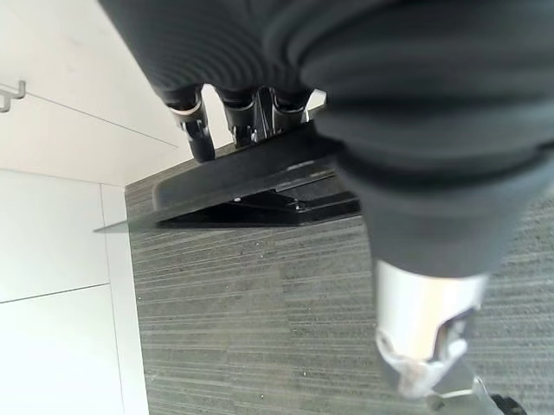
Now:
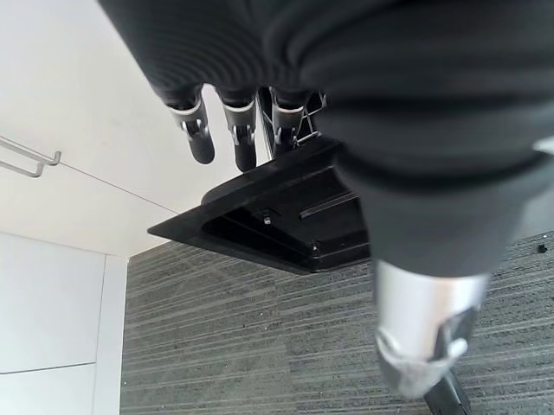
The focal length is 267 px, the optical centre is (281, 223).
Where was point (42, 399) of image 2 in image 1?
[67, 316]
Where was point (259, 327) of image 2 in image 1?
[255, 255]
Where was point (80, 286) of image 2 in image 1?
[80, 217]
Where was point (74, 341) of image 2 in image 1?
[85, 266]
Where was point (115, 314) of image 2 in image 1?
[120, 241]
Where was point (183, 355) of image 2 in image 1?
[188, 277]
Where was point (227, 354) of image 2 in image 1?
[227, 277]
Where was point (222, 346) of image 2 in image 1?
[223, 270]
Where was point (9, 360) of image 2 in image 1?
[28, 287]
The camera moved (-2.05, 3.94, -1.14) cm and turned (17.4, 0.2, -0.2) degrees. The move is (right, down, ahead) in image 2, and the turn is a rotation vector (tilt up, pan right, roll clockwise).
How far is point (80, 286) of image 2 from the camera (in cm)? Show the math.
Match in image 1: (80, 217)
Lens distortion: small
Corrected for the turn = (80, 217) rotated by (-17.4, -0.2, 0.2) degrees = (70, 299)
Shift in y = 299 - 286 = 13 px
Pixels from centre = 299 - 223 = 76 px
Depth = (focal length × move down - pixels from centre × move ahead) / shift = (267 × 3.94 - 76 × (-1.14)) / 13 = (1051.98 - (-86.64)) / 13 = 1138.62 / 13 = 87.6 cm
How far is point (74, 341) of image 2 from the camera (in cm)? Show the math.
Match in image 1: (85, 266)
Lens distortion: small
Corrected for the turn = (85, 266) rotated by (-17.4, -0.2, 0.2) degrees = (63, 356)
Shift in y = 356 - 341 = 15 px
Pixels from centre = 356 - 223 = 133 px
Depth = (focal length × move down - pixels from centre × move ahead) / shift = (267 × 3.94 - 133 × (-1.14)) / 15 = (1051.98 - (-151.62)) / 15 = 1203.6 / 15 = 80.2 cm
